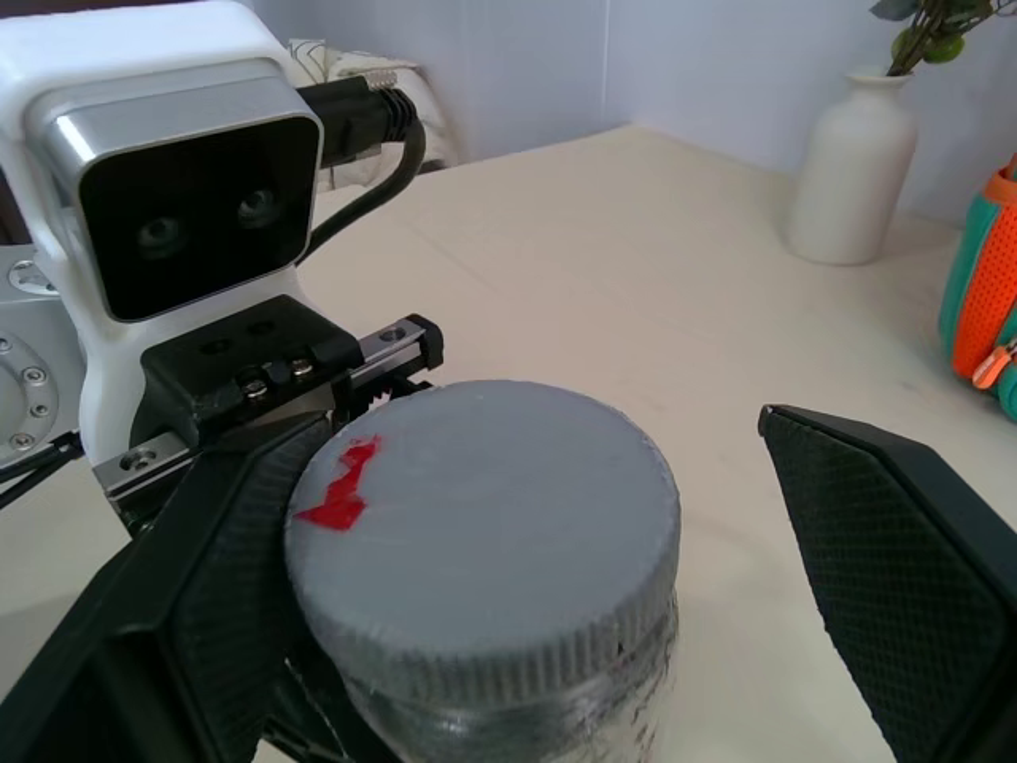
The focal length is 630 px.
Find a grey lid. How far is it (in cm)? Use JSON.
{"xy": [485, 563], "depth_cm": 6.9}
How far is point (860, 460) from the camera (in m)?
0.07
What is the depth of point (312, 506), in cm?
7.9
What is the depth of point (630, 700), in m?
0.07
